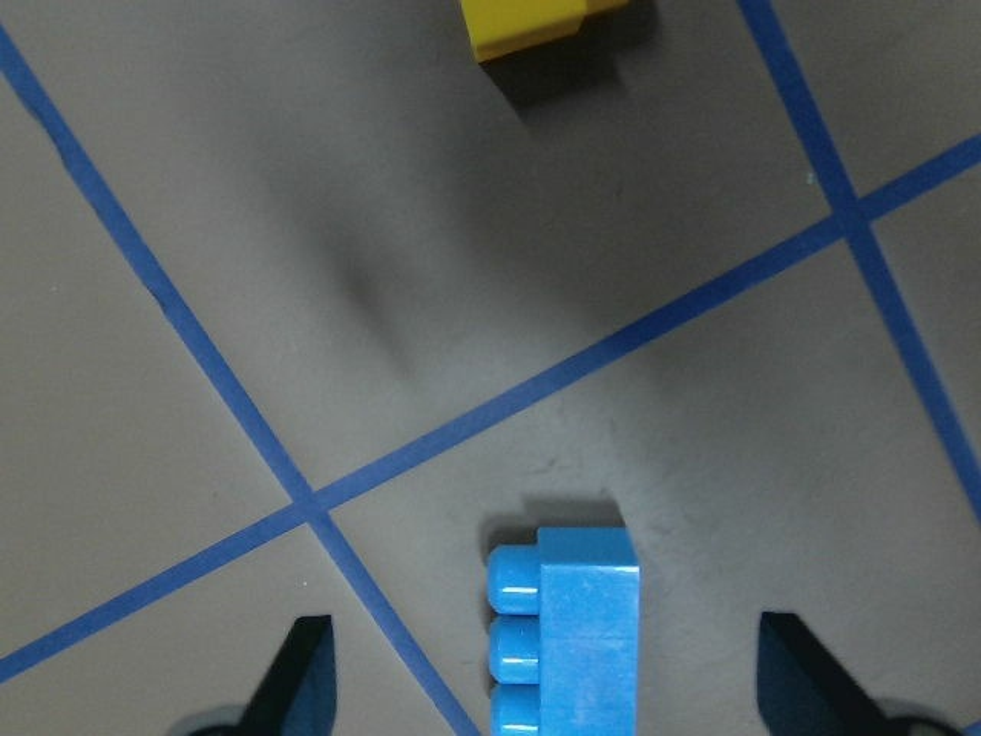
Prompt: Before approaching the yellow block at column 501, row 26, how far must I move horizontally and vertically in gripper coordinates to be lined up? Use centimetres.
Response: Move 1.0cm left and 15.8cm up.

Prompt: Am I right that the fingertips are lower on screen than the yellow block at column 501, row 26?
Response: Yes.

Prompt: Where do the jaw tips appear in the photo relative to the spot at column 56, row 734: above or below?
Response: In the photo, the jaw tips are above the spot at column 56, row 734.

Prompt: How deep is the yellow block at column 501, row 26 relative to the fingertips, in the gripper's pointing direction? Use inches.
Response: Around 3.1in forward.

